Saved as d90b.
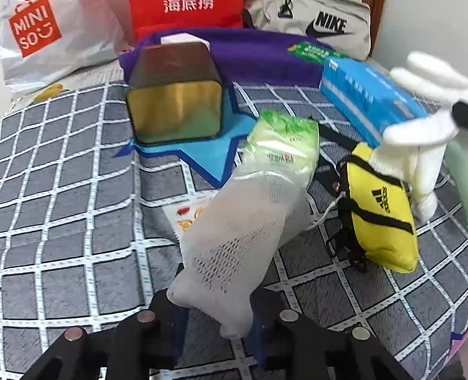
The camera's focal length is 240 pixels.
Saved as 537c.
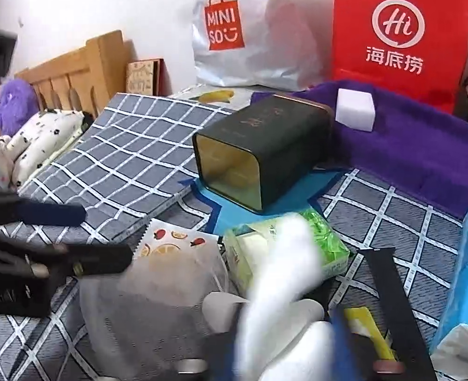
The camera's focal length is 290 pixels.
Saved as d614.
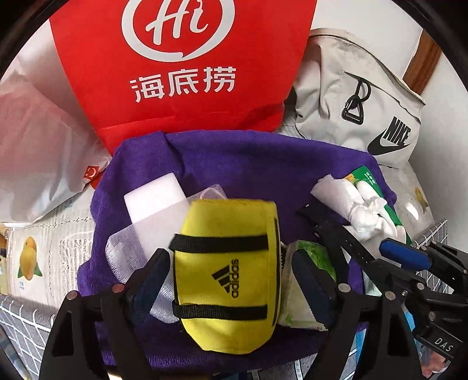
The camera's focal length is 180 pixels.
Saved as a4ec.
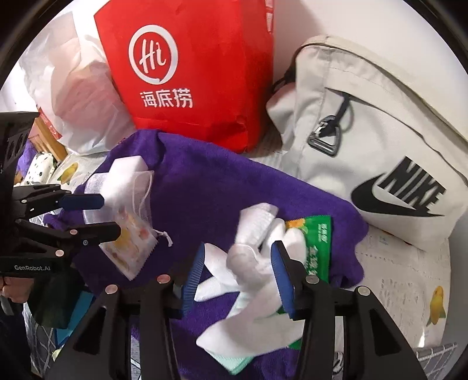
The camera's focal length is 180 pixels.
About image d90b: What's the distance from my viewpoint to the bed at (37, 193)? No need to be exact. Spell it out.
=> sixteen centimetres
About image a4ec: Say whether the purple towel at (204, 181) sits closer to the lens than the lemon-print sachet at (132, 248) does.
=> no
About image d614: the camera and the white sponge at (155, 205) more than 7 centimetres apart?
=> yes
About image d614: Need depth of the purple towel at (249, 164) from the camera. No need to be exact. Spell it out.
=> twenty centimetres
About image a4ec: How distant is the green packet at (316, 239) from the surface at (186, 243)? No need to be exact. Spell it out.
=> thirteen centimetres
